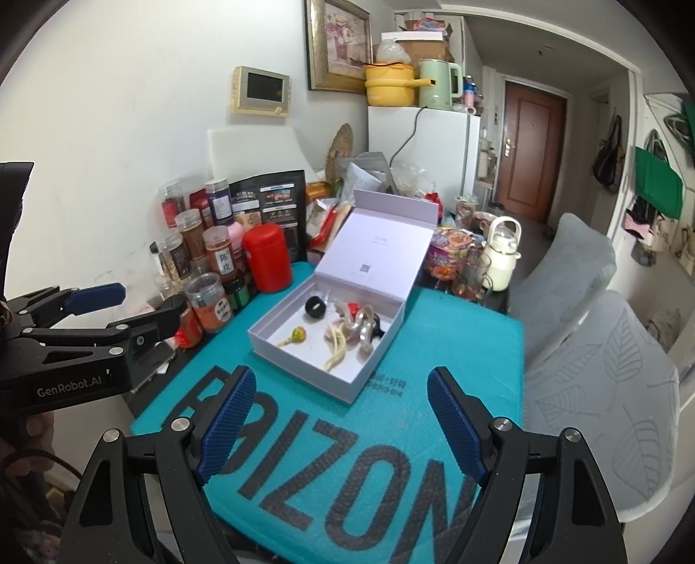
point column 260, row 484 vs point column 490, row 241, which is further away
point column 490, row 241

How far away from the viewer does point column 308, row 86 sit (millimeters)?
~760 millimetres

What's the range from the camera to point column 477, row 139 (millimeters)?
~858 millimetres

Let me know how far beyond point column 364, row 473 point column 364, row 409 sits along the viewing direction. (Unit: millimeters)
~85 millimetres

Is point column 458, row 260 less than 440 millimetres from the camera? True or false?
false

